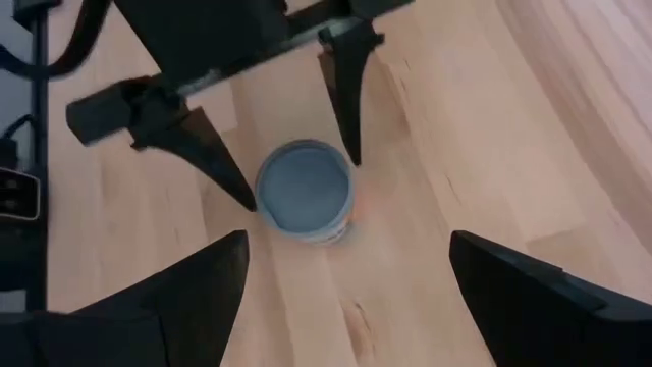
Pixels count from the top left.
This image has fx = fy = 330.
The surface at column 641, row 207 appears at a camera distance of twenty-three centimetres.
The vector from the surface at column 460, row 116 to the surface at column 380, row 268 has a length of fourteen centimetres.
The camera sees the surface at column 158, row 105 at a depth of seventeen centimetres.
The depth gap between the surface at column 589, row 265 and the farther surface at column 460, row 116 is five centimetres.
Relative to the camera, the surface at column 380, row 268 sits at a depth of twenty-four centimetres.
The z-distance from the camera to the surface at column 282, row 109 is twenty-nine centimetres.
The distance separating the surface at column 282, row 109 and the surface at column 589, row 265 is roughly twenty-six centimetres.
